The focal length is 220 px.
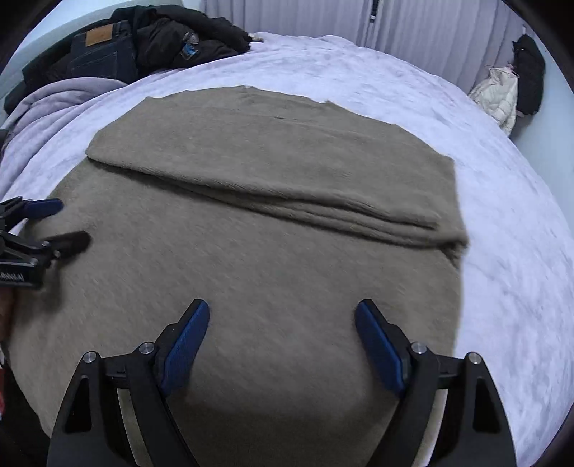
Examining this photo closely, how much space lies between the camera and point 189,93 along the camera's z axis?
26.3cm

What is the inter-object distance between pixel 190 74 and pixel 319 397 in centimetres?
61.0

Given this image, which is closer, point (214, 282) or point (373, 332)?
point (373, 332)

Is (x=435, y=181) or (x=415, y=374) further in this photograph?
(x=435, y=181)

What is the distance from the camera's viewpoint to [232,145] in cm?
17.0

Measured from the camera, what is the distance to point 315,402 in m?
0.08

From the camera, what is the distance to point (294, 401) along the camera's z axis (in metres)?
0.08

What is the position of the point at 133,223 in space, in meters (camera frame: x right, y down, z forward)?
(-0.105, -0.015, 0.132)

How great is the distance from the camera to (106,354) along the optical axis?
8.2cm

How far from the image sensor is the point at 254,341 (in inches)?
3.77

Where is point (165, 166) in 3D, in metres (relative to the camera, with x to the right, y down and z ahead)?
(-0.090, -0.061, 0.147)

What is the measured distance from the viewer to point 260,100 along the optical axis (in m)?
0.25

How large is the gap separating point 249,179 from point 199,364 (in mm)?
112

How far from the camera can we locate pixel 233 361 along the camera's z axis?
90 millimetres

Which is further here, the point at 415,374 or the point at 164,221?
the point at 164,221

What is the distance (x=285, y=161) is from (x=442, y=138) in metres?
0.27

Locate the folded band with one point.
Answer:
(272, 168)

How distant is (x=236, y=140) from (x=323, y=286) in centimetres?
14.5
